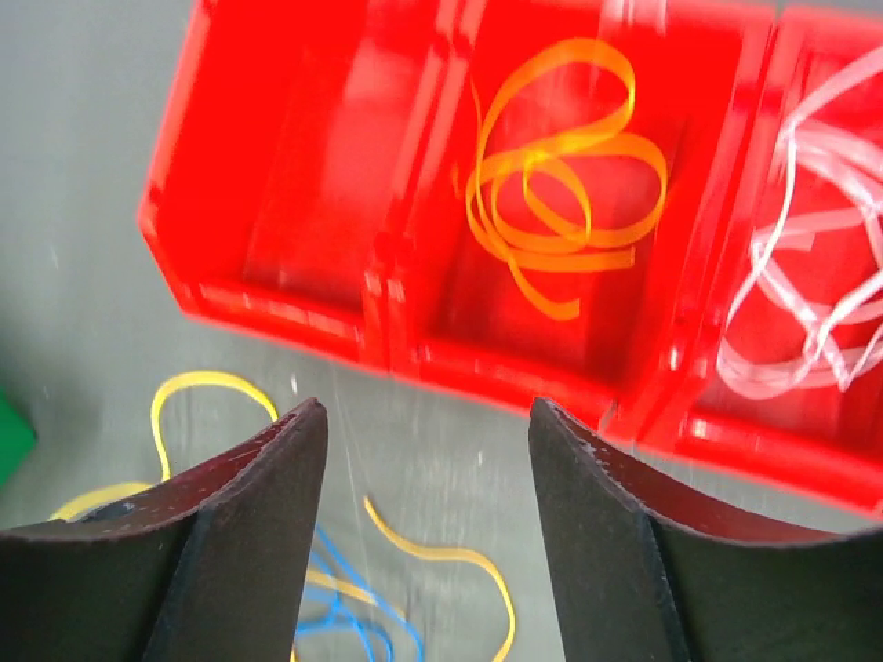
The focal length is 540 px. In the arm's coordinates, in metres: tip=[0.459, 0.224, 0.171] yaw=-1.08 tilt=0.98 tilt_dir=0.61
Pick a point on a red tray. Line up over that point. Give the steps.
Red tray: at (814, 442)
Spot straight below the gripper: (473, 400)
Gap right in the image ≈ 0.157 m
Gap up in the image ≈ -0.019 m
Image right, in the arm's axes = (cos(yaw), sin(yaw)) = (cos(-1.08), sin(-1.08)) = (0.471, -0.882)
Image up, in the arm's axes = (-sin(yaw), cos(yaw)) = (0.882, 0.471)
Move = gap right * image right + gap up * image up = 0.157 * (0.471, -0.882) + (-0.019) * (0.882, 0.471) = (0.057, -0.147) m
New position = tip + move = (0.459, 0.224) + (0.057, -0.147) = (0.516, 0.077) m
Distance to move = sqrt(0.057^2 + (-0.147)^2) = 0.158 m
Lined up already (within 0.02 m)? 0.158 >= 0.02, so no
